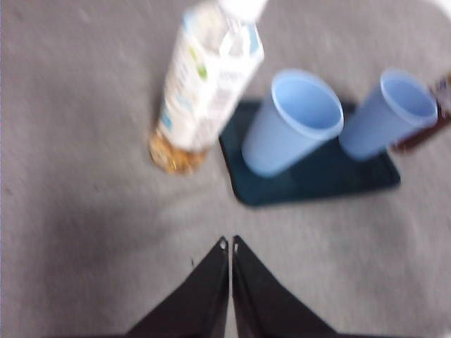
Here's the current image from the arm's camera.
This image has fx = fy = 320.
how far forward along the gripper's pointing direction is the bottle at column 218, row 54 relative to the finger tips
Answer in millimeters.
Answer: 140 millimeters
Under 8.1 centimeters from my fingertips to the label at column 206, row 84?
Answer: no
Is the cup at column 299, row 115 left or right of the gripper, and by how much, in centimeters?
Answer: 8.1 centimeters right
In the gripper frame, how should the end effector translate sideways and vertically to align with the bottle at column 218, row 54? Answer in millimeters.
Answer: 10 millimeters left, 68 millimeters up
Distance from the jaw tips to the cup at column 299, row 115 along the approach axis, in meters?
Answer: 0.275 meters
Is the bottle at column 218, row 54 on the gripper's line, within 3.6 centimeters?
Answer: no
